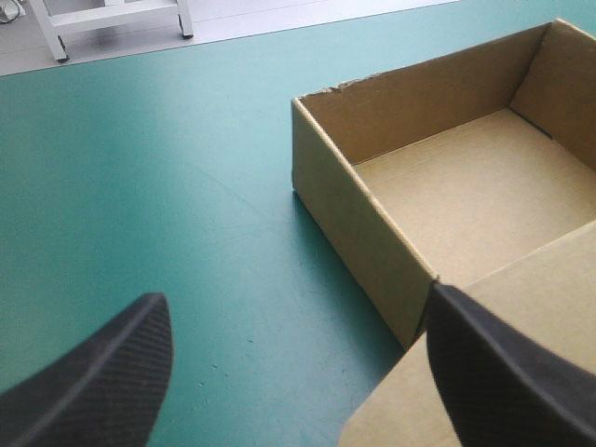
Teleop check — nudging the hand 17 cm forward, would it still be short of the tray @ column 447, row 187? Answer in JSON.
Answer: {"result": true}
Estimate how far the tray @ column 447, row 187 sits to the left or right of the gripper tips. Give it in centimeters. Round it. Answer in JSON. Use signs: + is right.
Answer: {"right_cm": 14}
